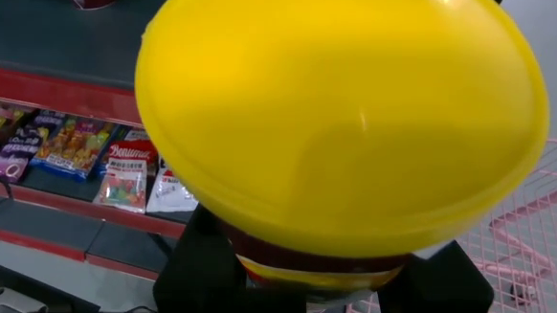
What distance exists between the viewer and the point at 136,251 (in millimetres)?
1064

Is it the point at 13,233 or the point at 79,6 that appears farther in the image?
the point at 13,233

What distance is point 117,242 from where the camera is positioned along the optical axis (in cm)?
107.7

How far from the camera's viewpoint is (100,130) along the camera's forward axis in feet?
2.581

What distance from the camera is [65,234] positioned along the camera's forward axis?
1.092 meters

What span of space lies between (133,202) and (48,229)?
64.2 centimetres

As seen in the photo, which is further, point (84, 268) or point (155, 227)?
point (84, 268)

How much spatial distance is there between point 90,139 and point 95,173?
93 mm

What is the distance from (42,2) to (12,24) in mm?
57

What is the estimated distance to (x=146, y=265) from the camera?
1.044m

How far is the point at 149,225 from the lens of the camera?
711 millimetres

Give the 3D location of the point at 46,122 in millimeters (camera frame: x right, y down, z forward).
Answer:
(-606, -90, 819)

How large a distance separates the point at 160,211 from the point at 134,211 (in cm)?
6.0

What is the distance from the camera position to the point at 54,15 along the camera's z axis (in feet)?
1.375

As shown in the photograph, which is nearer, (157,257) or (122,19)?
(122,19)

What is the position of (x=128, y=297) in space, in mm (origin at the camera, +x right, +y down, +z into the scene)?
(-497, 468, 1048)

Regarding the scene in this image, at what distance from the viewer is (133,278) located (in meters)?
1.070
